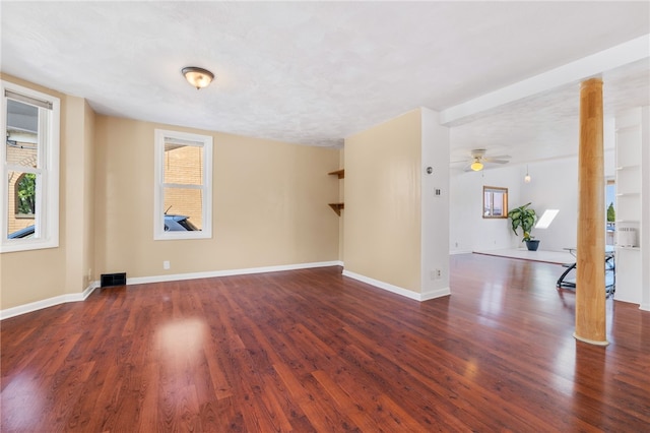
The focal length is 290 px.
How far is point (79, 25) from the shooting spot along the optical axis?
2174mm

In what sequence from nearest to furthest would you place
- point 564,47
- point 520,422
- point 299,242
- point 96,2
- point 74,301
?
point 520,422 → point 96,2 → point 564,47 → point 74,301 → point 299,242

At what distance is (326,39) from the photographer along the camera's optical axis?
230 cm

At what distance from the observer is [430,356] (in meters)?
2.30

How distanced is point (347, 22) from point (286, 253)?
14.3 feet

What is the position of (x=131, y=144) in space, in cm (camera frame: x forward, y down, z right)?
(446, -112, -302)

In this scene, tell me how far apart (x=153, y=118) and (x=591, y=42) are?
5.20 metres

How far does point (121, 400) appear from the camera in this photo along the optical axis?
1.73 meters

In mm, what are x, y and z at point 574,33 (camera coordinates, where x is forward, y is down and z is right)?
(2207, -1416, 1926)

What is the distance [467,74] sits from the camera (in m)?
2.89

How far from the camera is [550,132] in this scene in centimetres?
470

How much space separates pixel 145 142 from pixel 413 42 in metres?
4.22

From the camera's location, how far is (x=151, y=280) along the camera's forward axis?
4594 millimetres

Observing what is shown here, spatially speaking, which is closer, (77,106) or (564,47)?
(564,47)

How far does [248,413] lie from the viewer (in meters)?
1.63

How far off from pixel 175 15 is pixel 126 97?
206 centimetres

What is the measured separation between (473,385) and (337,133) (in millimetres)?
4149

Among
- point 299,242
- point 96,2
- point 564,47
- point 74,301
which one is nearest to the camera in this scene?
point 96,2

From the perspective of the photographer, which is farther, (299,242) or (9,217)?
(299,242)

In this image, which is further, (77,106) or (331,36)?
(77,106)

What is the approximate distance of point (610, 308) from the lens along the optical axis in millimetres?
3559

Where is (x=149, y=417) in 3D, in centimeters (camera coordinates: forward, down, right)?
(159, 112, -97)

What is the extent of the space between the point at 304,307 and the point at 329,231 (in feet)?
9.31
